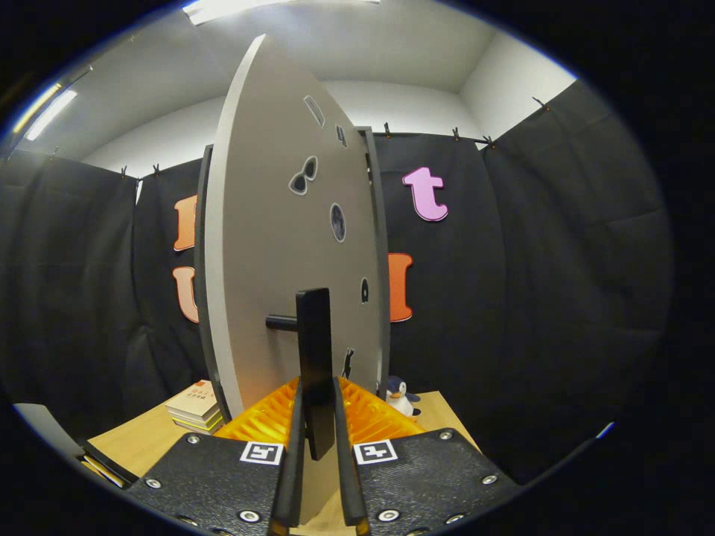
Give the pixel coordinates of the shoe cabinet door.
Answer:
(273,246)

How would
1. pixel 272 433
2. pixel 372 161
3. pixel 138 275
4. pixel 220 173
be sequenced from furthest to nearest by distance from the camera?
pixel 138 275
pixel 372 161
pixel 220 173
pixel 272 433

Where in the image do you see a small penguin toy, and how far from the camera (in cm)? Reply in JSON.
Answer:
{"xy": [401, 396], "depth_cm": 59.3}

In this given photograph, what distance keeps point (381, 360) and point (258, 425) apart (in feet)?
1.133

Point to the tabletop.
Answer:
[147,443]

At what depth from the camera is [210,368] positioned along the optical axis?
0.390m

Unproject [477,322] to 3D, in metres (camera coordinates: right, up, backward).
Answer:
(0.496, -0.243, -0.884)

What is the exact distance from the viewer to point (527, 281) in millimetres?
833

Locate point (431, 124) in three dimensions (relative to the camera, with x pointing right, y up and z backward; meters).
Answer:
(0.508, 1.019, -1.226)

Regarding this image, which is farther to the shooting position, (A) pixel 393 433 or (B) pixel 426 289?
(B) pixel 426 289

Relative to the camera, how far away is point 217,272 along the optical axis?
0.109 meters

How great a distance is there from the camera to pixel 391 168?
0.925 metres

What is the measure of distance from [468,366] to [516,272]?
0.486m

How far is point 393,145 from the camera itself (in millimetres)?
938

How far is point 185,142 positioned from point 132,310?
1257 millimetres

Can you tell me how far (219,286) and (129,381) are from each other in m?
1.183

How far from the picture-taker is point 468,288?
0.895 m

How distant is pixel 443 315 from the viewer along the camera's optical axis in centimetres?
89.0

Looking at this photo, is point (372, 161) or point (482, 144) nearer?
point (372, 161)

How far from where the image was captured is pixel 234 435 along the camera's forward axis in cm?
6.4
